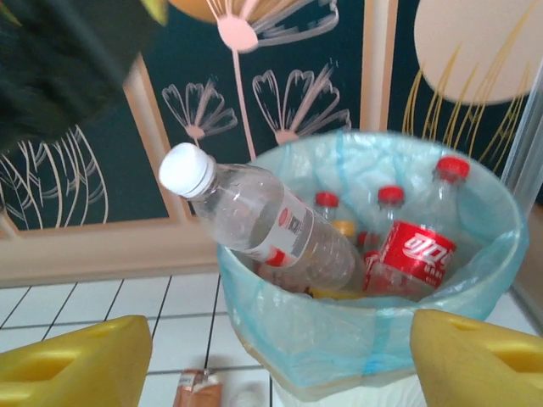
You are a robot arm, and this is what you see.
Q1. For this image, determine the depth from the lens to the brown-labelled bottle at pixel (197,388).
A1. 42.2 cm.

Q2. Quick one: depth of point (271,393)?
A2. 46.4 cm.

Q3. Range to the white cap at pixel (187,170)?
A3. 20.0 cm.

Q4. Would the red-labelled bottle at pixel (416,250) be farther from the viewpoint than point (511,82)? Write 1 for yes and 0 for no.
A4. 0

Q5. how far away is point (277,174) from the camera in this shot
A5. 40.6 cm.

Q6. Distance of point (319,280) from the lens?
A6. 30.3 cm.

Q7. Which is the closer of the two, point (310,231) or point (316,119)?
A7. Point (310,231).

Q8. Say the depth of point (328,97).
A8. 50.4 cm.

